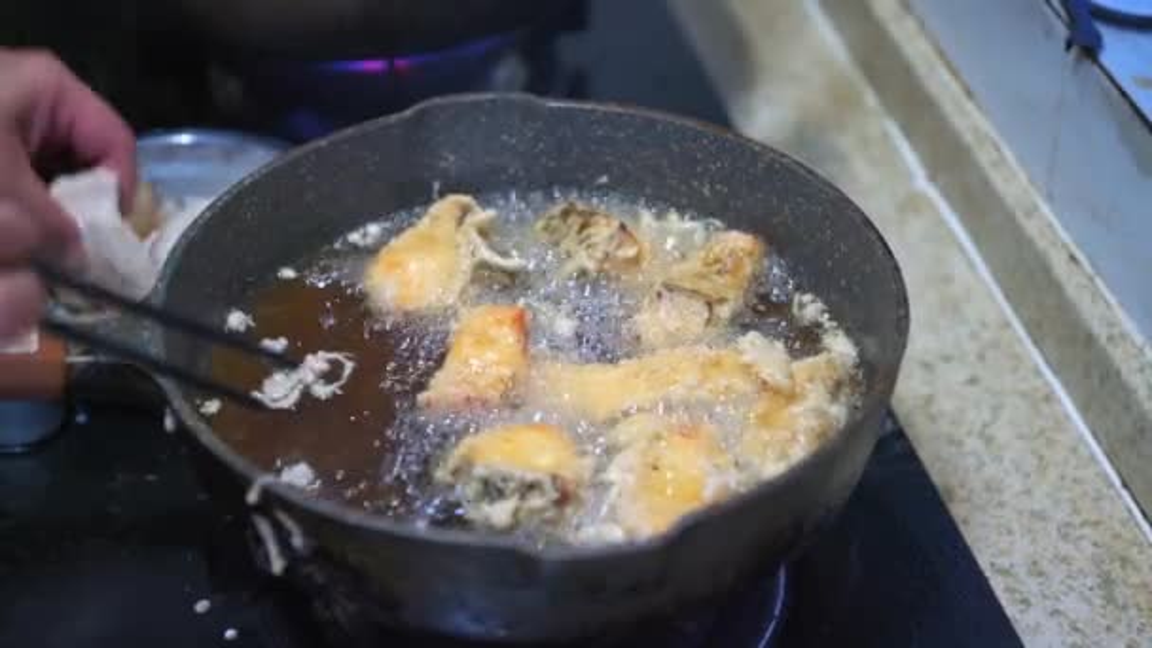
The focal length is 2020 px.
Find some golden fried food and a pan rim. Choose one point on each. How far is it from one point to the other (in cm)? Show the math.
Golden fried food: at (434, 258), depth ≈ 85.6 cm
Pan rim: at (508, 542), depth ≈ 66.8 cm
Difference in the image plane ≈ 10.7 cm
Depth difference = 85.6 − 66.8 = 18.8 cm
Straight-line distance = √(difference in the image plane² + depth difference²) = √(10.7² + 18.8²) = 21.6 cm
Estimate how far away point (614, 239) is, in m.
0.861
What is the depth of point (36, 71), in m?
0.856
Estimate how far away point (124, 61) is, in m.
1.095
